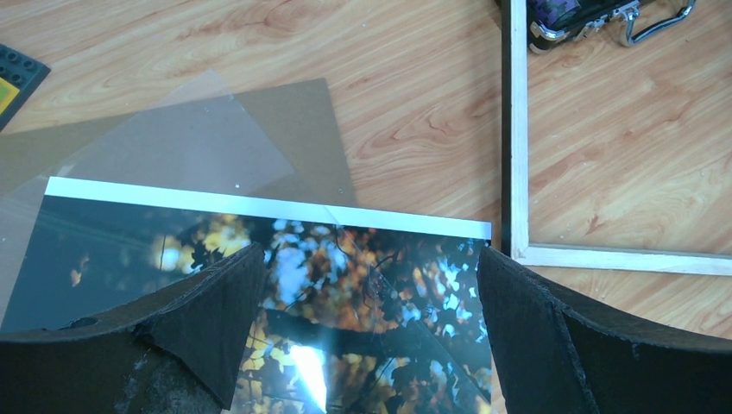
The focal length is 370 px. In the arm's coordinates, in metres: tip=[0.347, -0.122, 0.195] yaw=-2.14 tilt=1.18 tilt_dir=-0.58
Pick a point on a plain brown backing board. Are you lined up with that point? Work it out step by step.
Plain brown backing board: at (291, 108)
Spot straight below the gripper: (360, 290)
Gap right in the picture: about -0.072 m
Gap up in the picture: about 0.171 m
Picture right, in the arm's axes = (cos(yaw), sin(yaw)) = (cos(-2.14), sin(-2.14)) = (-0.539, -0.842)
Picture up, in the arm's axes = (-sin(yaw), cos(yaw)) = (0.842, -0.539)
Move = gap right * picture right + gap up * picture up = -0.072 * (-0.539, -0.842) + 0.171 * (0.842, -0.539) = (0.183, -0.032) m
Goal = tip + move = (0.347, -0.122) + (0.183, -0.032) = (0.530, -0.154) m
Length of the move = sqrt(0.183^2 + (-0.032)^2) = 0.186 m
Lined up (within 0.02 m)? 0.186 >= 0.02, so no
